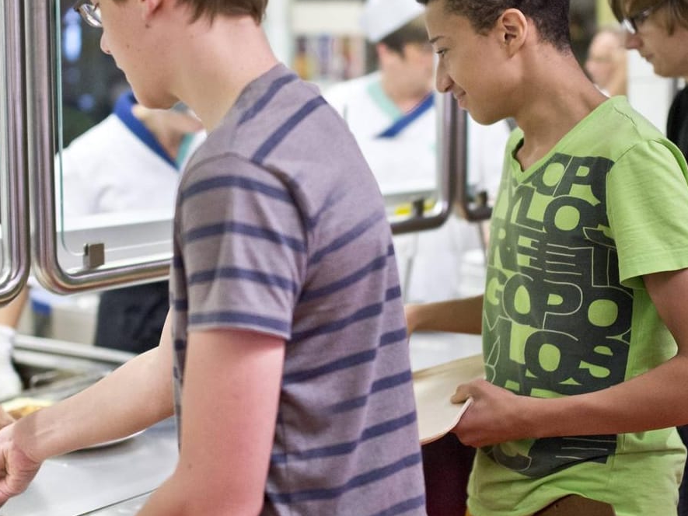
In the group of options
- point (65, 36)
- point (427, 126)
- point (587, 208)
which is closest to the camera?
point (587, 208)

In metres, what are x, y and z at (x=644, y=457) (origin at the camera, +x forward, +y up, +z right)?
(1.49, -0.24, 0.37)

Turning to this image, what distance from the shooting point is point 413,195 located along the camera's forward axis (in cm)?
268

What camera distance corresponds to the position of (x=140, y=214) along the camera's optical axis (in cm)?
203

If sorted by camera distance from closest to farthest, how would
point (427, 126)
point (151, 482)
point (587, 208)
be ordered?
point (587, 208), point (151, 482), point (427, 126)

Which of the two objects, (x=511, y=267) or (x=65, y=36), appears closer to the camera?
(x=511, y=267)

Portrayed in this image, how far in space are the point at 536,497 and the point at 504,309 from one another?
24 centimetres

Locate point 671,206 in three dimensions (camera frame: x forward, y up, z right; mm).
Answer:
(1343, 58, 366)

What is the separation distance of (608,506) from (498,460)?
0.54ft

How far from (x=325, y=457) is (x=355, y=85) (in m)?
2.86

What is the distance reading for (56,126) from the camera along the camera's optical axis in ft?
5.81

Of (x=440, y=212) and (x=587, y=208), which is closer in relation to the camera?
(x=587, y=208)

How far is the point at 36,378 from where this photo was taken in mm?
2528

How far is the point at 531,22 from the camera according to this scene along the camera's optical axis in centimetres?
146

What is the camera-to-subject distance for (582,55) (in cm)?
583

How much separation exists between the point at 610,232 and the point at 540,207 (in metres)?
0.10

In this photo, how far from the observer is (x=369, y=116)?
11.6ft

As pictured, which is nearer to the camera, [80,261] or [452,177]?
[80,261]

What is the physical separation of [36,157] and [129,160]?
1.27 meters

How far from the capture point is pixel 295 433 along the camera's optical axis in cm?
90

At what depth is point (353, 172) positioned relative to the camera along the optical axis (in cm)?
90

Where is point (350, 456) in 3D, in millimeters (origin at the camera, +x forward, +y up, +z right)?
(917, -152, 5)

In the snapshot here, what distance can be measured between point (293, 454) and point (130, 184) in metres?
2.17
